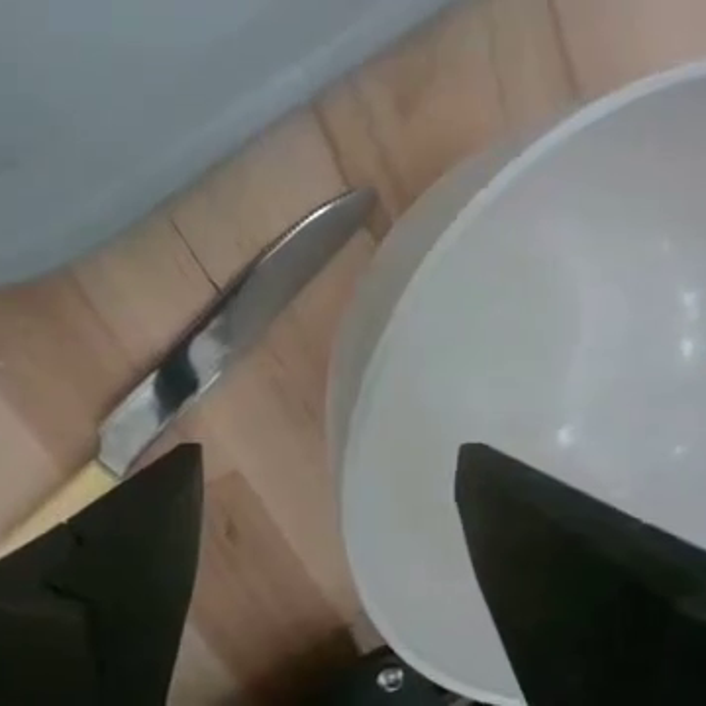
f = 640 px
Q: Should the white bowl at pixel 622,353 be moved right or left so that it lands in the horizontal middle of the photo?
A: left
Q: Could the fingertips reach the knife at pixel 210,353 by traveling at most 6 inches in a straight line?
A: yes
